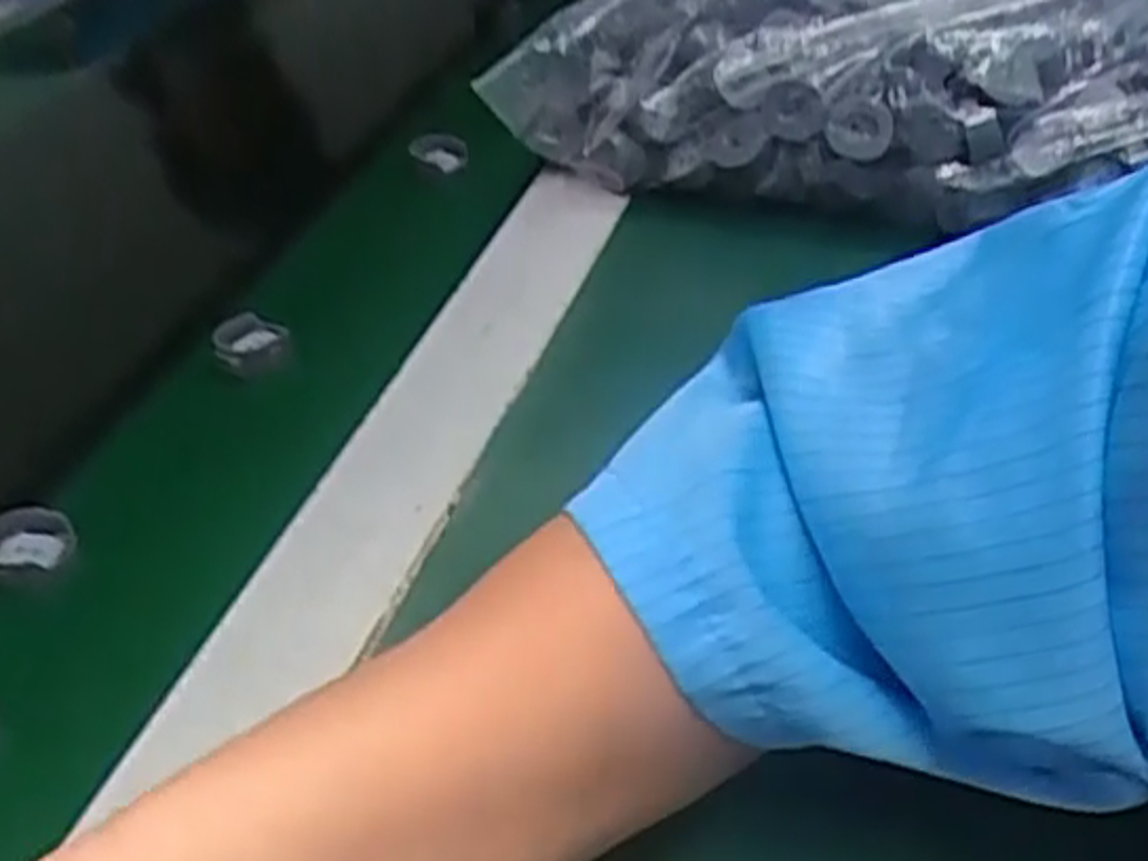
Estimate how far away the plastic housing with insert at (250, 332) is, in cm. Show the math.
Edges: (215, 352), (287, 328)
Actual span: about 3.0 cm
Span in the image = sqrt((287 - 215)^2 + (352 - 328)^2) = 76 px
Focal length: about 1230 px
Depth = focal length * actual span / span in the image = 1230 * 3.0 / 76 = 48.6 cm
